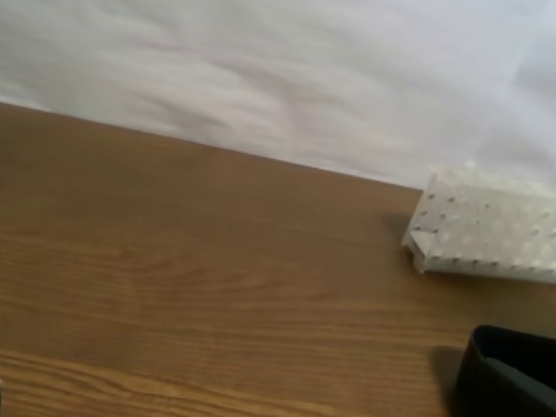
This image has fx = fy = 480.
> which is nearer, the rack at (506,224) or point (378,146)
The rack at (506,224)
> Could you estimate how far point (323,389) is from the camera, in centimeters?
33.0 centimeters
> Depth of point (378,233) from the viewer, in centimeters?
53.5 centimeters
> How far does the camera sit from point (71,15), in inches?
21.6 inches
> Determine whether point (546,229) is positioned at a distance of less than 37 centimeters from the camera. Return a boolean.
False
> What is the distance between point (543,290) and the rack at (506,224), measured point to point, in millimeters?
93 millimeters
